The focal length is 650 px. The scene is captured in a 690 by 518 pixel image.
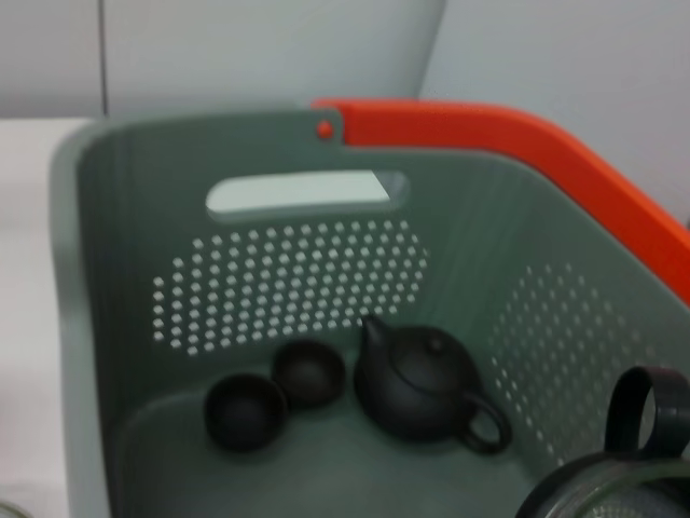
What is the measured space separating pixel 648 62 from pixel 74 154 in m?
0.380

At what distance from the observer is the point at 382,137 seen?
13.29 inches

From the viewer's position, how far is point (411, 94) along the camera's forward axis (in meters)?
0.757

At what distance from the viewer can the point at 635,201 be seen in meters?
0.315

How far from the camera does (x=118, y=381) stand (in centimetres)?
34.9

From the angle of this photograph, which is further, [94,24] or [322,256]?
[94,24]

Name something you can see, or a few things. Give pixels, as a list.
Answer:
- glass teacup (615, 479)

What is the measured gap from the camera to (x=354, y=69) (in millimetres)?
715

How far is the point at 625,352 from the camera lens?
0.327 m

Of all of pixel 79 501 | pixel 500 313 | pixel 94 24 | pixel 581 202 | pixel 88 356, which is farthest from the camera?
pixel 94 24

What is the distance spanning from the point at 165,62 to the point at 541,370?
468 mm

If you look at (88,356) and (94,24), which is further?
(94,24)

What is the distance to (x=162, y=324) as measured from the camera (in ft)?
1.177

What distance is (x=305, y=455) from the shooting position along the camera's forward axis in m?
0.383

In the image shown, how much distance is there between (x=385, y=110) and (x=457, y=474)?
8.60 inches

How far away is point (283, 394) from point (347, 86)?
0.436 metres

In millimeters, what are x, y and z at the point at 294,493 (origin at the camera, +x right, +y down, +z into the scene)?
(-32, 128, 365)

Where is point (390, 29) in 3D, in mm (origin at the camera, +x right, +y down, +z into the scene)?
(42, -248, 696)
